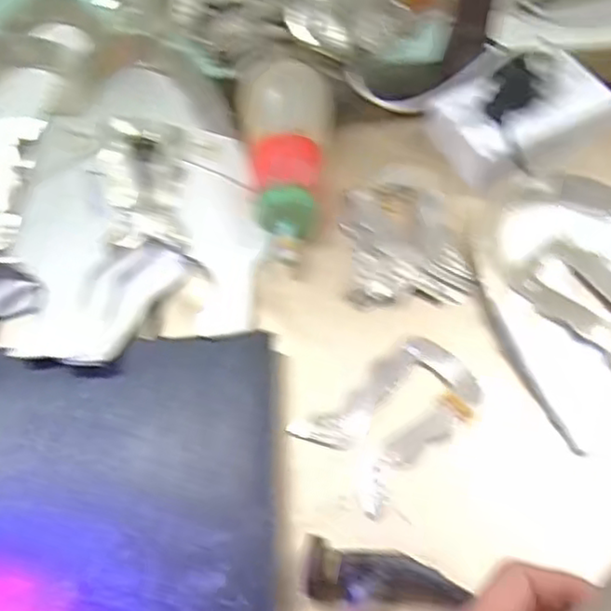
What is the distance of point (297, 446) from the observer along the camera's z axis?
1.348 ft

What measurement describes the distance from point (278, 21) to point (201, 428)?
31.9cm

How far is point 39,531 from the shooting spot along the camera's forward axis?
1.234 ft

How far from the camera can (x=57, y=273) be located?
1.517 feet

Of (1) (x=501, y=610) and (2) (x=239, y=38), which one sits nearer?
(1) (x=501, y=610)

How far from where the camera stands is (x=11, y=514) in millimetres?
381

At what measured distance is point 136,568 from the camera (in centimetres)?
36.4

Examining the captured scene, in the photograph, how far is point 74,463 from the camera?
0.39m

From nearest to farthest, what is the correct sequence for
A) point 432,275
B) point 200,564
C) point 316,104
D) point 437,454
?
1. point 200,564
2. point 437,454
3. point 432,275
4. point 316,104

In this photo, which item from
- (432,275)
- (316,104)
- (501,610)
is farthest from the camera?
(316,104)

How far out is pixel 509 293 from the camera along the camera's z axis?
0.45 metres

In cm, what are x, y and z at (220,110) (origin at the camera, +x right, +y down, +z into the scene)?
(-6.7, -15.3, 52.8)

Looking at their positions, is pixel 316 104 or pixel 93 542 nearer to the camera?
pixel 93 542

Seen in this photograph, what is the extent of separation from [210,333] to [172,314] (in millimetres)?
42

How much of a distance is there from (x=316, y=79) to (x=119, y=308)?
0.23 meters

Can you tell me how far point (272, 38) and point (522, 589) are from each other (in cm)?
42.5

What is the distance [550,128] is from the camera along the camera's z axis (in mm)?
505

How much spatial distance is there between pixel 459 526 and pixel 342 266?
188 mm

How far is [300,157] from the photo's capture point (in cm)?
50.1

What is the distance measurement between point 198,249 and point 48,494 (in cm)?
19.7

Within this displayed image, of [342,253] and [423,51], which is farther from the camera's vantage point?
[423,51]

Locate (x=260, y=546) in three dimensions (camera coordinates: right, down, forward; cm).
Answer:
(-2.5, 13.2, 37.0)

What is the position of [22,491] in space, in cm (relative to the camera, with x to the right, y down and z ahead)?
(-16.2, 10.6, 38.6)
